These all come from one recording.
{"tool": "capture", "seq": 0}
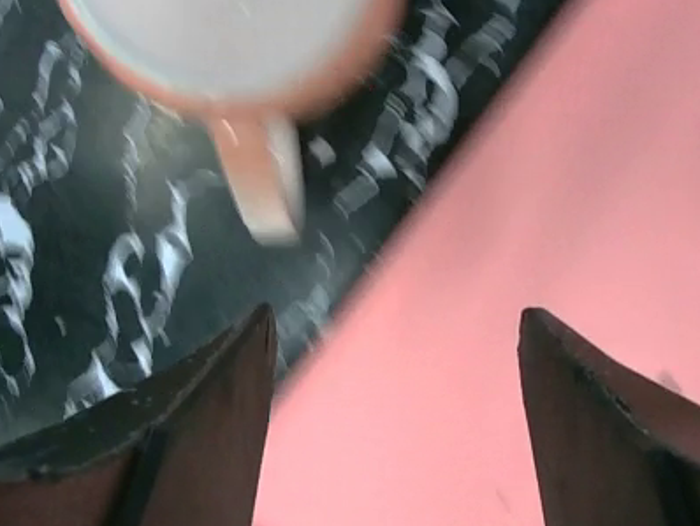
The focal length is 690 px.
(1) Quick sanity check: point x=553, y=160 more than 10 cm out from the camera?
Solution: yes
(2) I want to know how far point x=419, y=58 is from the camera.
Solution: 24.1 cm
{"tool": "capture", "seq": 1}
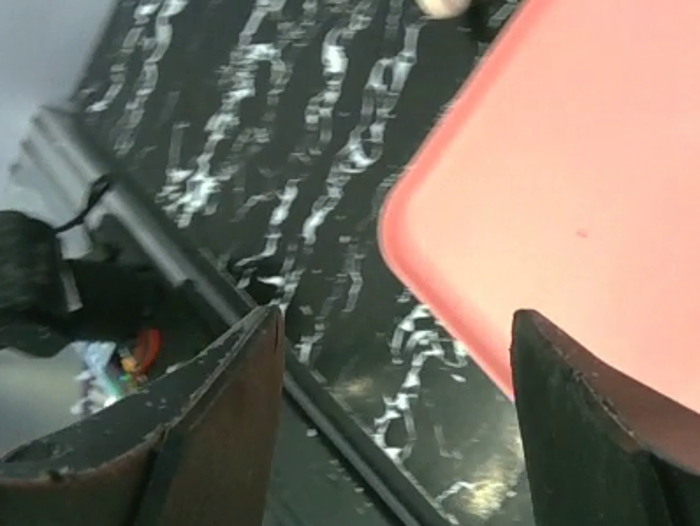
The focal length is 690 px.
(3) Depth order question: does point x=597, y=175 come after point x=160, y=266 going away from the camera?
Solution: no
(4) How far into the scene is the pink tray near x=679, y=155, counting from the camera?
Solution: 31.1 cm
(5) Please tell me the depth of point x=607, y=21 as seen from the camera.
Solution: 34.2 cm
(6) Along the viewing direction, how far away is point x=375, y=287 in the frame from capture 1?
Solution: 42.3 cm
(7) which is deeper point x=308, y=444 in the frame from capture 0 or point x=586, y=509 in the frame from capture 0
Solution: point x=308, y=444 in the frame from capture 0
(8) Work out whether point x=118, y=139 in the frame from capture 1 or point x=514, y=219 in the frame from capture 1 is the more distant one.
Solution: point x=118, y=139 in the frame from capture 1
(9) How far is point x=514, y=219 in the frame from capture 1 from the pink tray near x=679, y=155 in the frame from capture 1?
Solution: 9.0 cm
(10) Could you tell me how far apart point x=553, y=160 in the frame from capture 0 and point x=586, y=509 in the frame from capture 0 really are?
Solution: 17.2 cm
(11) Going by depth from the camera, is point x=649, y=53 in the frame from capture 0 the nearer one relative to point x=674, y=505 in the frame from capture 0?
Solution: no
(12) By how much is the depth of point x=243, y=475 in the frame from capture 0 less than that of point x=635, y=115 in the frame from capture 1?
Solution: 20.4 cm
